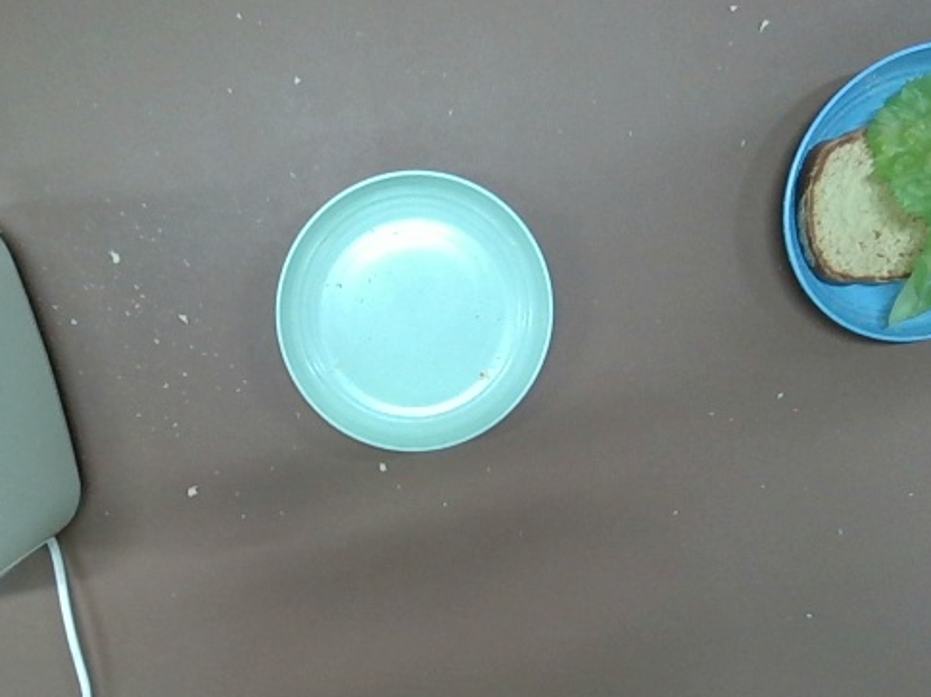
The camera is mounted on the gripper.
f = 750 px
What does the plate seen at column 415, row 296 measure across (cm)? 19.8
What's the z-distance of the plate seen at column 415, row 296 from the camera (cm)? 54.7
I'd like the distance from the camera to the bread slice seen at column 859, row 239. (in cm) 52.6
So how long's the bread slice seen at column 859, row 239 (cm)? 10.7
